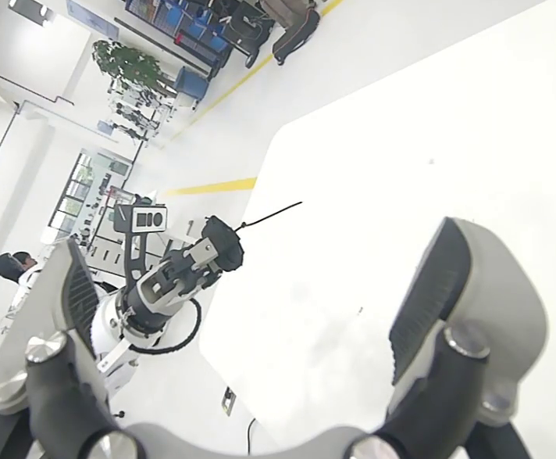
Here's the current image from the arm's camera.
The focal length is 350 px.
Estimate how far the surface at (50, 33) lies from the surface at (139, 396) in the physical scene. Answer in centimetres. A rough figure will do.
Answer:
Looks like 653 cm.
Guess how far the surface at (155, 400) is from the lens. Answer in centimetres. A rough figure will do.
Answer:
Depth: 269 cm.
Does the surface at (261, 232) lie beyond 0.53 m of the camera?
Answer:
Yes.
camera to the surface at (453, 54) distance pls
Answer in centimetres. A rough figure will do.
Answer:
49 cm or so.
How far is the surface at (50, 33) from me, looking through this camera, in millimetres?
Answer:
5871 mm from the camera.
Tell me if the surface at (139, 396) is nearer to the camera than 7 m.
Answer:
Yes.
